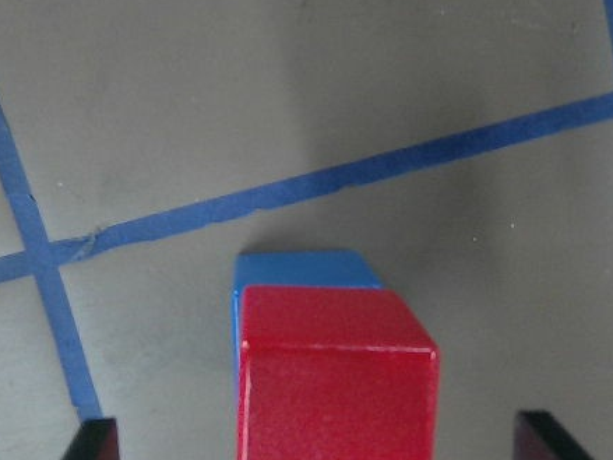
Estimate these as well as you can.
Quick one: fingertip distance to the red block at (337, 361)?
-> 18 mm
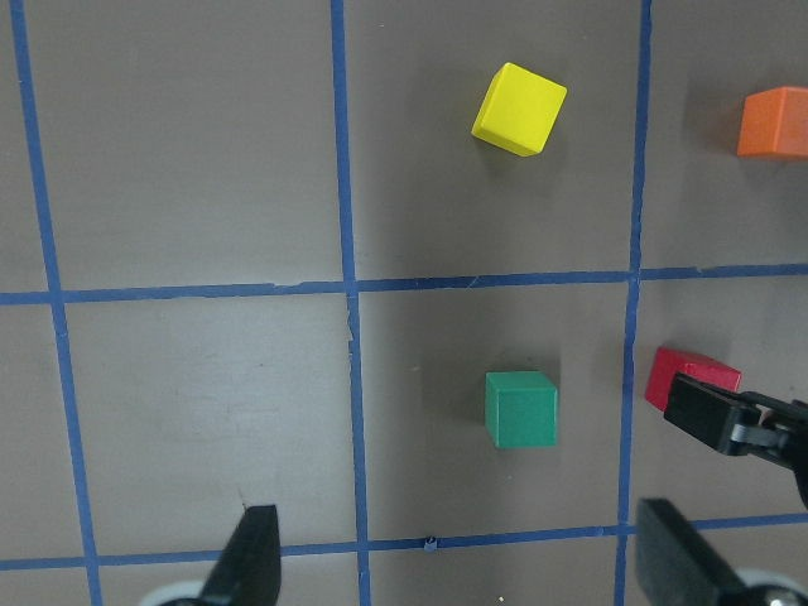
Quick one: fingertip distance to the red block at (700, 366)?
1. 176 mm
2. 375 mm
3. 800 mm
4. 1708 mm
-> 2. 375 mm
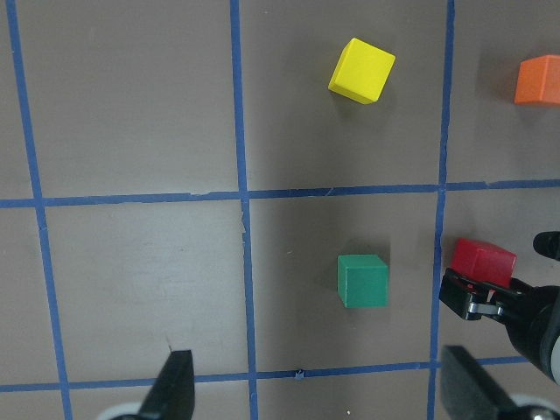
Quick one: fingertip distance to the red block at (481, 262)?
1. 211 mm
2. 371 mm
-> 2. 371 mm
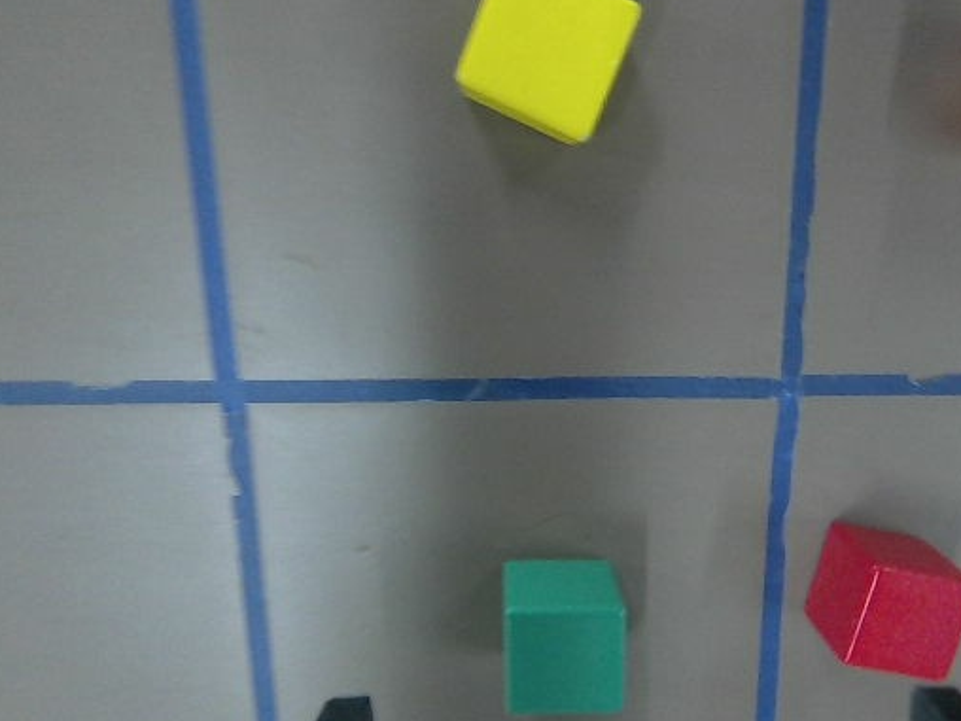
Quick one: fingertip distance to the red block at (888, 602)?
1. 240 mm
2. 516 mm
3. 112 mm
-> 1. 240 mm
